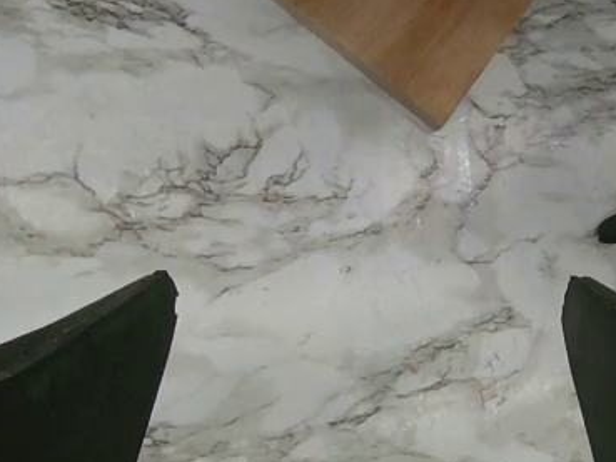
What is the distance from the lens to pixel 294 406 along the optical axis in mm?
360

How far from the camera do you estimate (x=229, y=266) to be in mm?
359

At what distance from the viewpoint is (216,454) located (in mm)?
352

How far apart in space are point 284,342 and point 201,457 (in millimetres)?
72

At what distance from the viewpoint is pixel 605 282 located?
39.3 centimetres

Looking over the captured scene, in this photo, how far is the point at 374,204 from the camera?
1.226ft

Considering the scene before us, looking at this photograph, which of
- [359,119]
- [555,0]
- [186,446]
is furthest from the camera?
[555,0]

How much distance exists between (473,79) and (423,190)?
7.2 cm

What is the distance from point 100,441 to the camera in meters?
0.121

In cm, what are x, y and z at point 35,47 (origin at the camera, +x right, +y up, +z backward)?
(-13.9, 9.5, -35.2)

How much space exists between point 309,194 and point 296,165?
17 millimetres

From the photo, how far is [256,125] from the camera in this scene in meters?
0.367

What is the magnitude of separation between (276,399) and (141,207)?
0.407ft

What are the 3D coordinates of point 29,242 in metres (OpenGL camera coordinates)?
(-0.138, -0.006, -0.346)

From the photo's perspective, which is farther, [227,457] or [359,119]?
[359,119]

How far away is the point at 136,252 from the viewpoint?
35.3 centimetres

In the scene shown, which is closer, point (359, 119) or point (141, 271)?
point (141, 271)

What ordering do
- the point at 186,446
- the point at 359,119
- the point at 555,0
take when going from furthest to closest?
the point at 555,0, the point at 359,119, the point at 186,446

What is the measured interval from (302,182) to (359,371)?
0.360 ft

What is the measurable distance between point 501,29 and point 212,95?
175mm

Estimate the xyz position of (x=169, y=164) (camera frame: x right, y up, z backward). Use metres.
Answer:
(-0.073, 0.036, -0.358)

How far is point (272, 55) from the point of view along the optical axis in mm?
371
